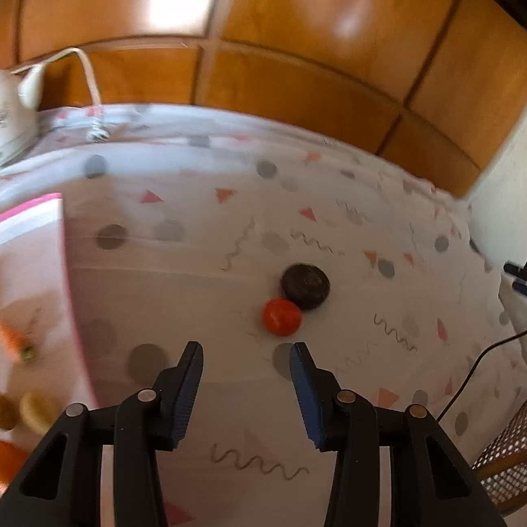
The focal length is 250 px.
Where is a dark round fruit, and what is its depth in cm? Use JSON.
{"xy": [304, 284], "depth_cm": 19.7}
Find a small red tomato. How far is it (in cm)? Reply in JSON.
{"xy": [282, 317], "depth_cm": 17.7}
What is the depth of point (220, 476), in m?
0.12
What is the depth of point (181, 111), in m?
0.33
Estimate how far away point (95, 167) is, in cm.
22.6
